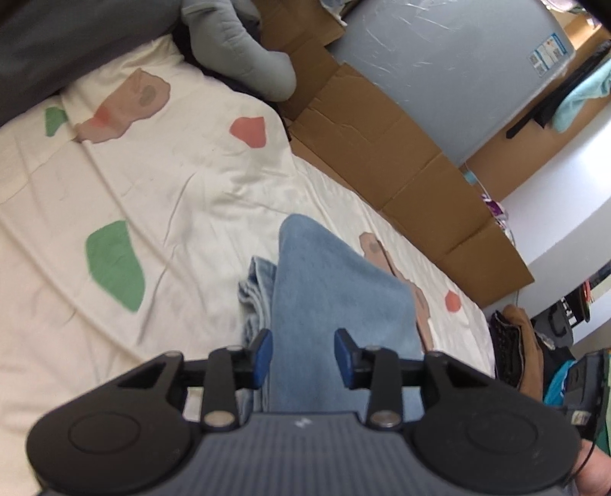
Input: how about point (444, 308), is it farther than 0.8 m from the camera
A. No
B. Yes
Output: A.
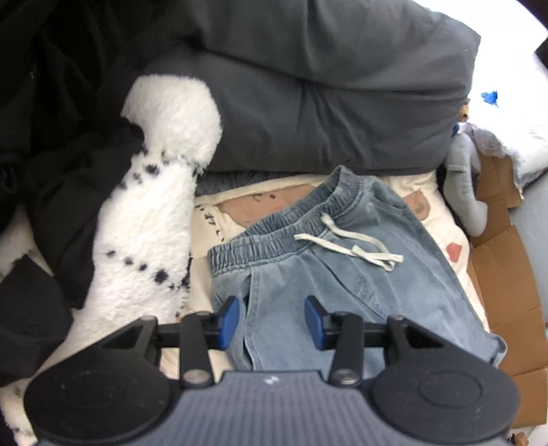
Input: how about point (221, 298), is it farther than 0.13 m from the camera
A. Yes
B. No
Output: A.
